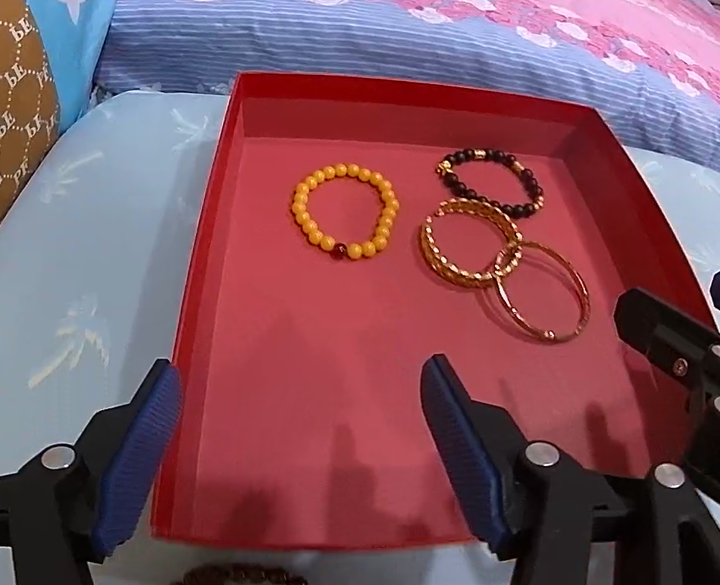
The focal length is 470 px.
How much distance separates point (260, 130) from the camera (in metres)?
0.270

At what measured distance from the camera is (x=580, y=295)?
0.239 m

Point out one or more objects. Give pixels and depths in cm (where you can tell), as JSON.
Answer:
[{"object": "red tray", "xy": [192, 325], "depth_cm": 16.2}, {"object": "black bead bracelet", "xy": [457, 185]}, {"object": "gold cuff", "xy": [438, 261], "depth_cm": 23.0}, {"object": "yellow bead bracelet", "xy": [302, 213]}, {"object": "thin gold bangle", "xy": [544, 336]}]

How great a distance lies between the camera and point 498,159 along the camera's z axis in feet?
0.947

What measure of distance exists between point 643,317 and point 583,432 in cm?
8.9

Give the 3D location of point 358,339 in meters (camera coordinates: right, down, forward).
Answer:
(-0.001, 0.021, 0.210)

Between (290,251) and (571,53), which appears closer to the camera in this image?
(290,251)

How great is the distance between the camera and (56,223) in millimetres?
218

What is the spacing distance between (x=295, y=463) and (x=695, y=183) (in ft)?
1.260

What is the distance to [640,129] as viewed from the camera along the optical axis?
36.3cm

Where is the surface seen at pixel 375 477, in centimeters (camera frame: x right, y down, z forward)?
(0.8, 7.4, 17.6)

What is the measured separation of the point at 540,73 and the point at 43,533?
0.409m

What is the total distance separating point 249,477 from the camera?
168 mm

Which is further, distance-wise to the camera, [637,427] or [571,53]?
[571,53]

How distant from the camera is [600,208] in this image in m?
0.271

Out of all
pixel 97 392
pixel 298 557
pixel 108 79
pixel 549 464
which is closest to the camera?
pixel 549 464

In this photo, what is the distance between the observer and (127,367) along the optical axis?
18.5cm

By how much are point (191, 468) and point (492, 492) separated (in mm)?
126
